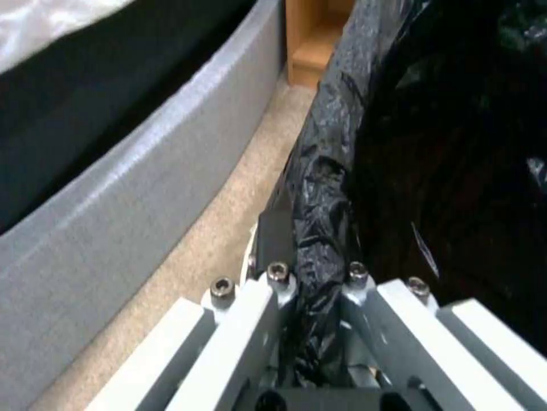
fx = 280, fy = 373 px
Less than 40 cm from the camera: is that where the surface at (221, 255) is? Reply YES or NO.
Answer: NO
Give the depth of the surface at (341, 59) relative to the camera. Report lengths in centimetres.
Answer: 13.8
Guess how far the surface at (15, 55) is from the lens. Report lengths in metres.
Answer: 0.293
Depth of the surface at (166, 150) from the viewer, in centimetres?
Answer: 46.5
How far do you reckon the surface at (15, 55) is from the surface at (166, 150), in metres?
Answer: 0.203
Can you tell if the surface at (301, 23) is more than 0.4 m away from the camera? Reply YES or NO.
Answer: YES
